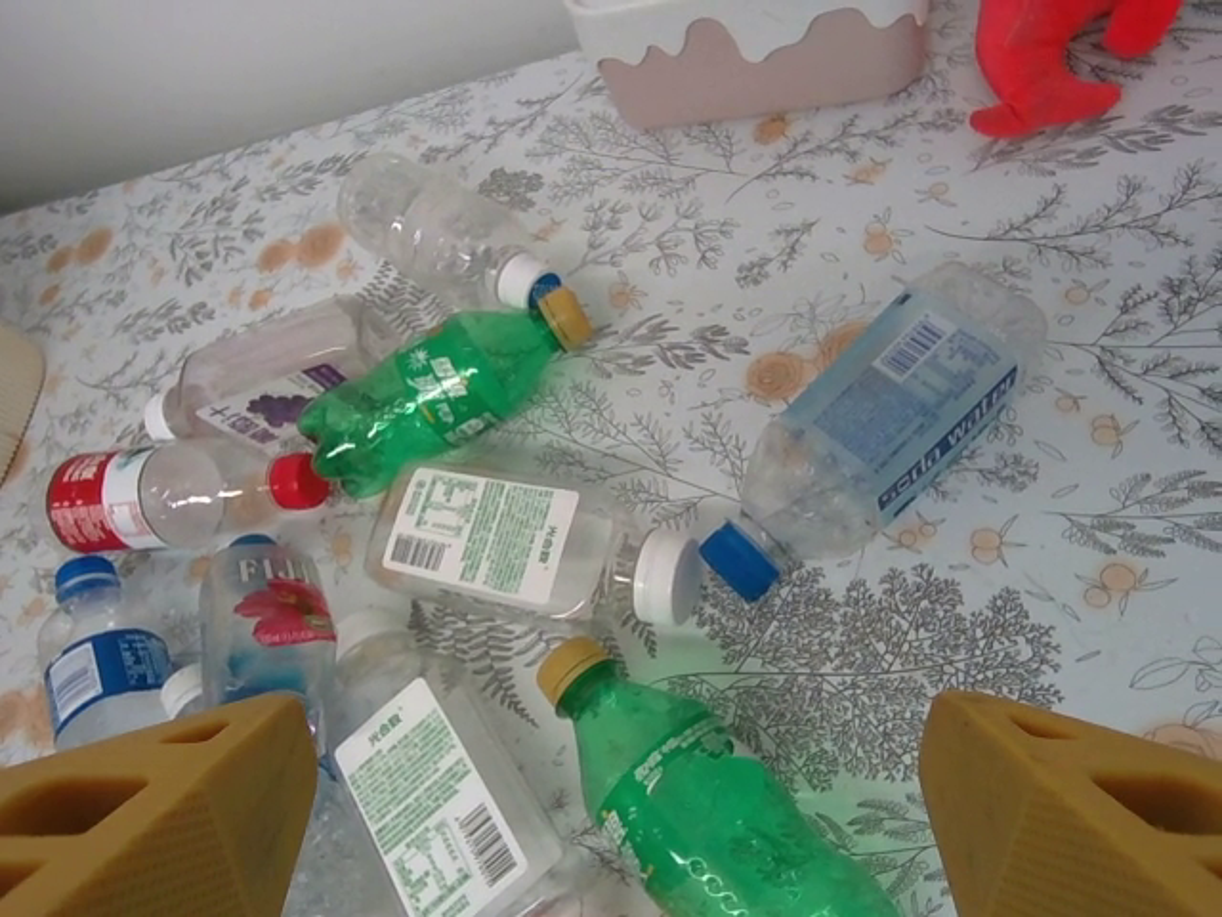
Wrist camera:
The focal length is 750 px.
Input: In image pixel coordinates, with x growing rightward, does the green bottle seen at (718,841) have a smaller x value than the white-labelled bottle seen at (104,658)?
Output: no
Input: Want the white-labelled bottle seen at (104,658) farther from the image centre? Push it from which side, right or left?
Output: right
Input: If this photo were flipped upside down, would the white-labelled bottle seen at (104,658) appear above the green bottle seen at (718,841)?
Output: no
